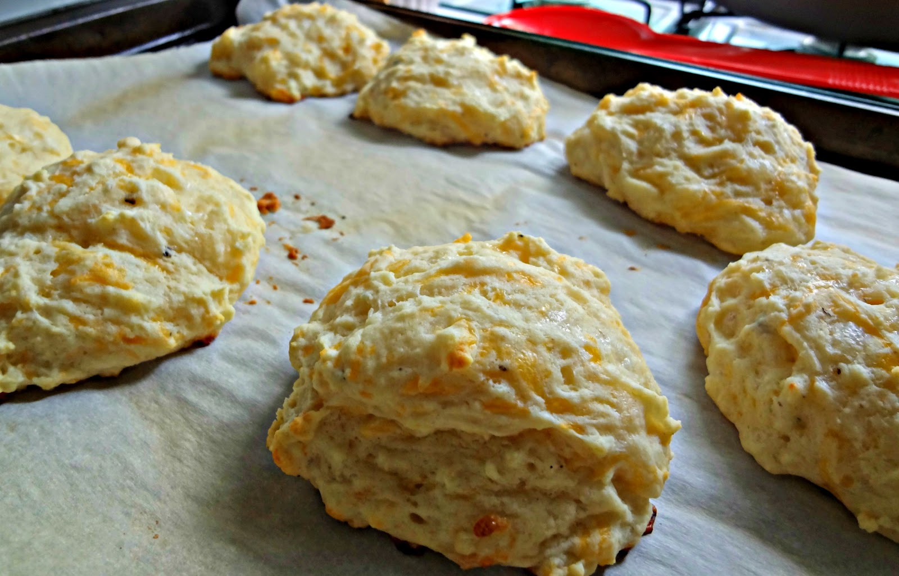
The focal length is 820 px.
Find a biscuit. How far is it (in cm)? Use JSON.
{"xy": [702, 164], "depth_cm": 23.5}
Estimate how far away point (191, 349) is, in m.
0.196
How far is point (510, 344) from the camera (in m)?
0.160
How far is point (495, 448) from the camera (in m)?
0.160
